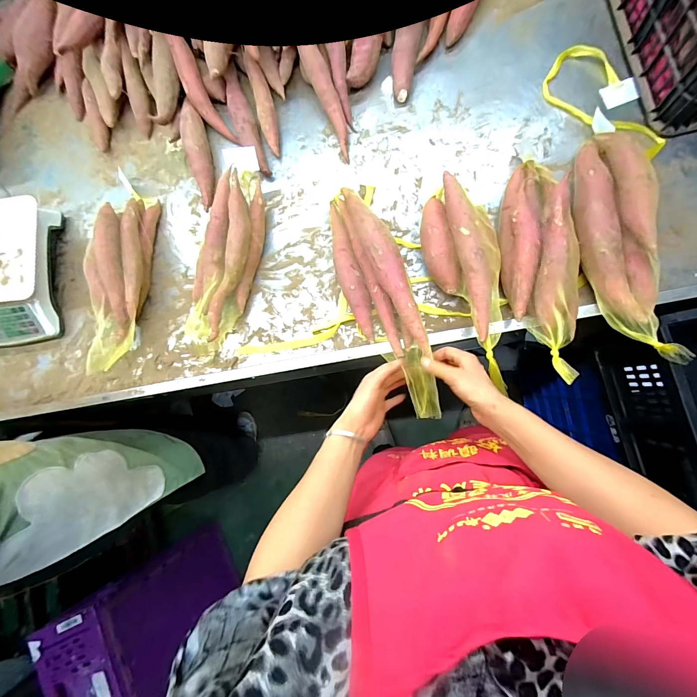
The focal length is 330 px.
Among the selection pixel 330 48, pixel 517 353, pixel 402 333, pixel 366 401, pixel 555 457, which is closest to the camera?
pixel 555 457

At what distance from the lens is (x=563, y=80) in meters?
0.606

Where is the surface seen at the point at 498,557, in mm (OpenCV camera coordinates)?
(93, 130, 207)

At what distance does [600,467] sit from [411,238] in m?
0.450

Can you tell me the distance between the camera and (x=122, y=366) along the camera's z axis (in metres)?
0.675

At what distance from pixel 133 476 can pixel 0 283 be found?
47.0cm

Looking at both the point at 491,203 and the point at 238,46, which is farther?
the point at 238,46

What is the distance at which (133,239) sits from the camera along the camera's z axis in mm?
640

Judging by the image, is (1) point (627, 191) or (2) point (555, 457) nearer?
(2) point (555, 457)

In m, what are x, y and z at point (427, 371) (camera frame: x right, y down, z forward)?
(0.120, 0.035, 0.506)

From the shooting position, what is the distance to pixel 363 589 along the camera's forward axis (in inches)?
8.68

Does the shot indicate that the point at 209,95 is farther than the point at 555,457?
Yes

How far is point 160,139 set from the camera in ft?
2.413

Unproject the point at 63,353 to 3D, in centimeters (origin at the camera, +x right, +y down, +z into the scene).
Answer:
(-61.3, 1.1, 71.3)

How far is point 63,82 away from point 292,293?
30.21 inches

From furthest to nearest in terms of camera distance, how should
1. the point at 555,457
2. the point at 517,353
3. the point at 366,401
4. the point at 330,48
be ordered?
the point at 517,353 → the point at 330,48 → the point at 366,401 → the point at 555,457

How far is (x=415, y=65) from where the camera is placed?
64.2 centimetres

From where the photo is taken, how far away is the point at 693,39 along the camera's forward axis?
48.3 centimetres

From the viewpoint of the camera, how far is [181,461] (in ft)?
2.639

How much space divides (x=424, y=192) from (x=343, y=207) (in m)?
0.155

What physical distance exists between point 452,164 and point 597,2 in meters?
0.389

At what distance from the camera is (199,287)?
0.635 metres

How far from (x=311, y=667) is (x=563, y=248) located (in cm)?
55.3
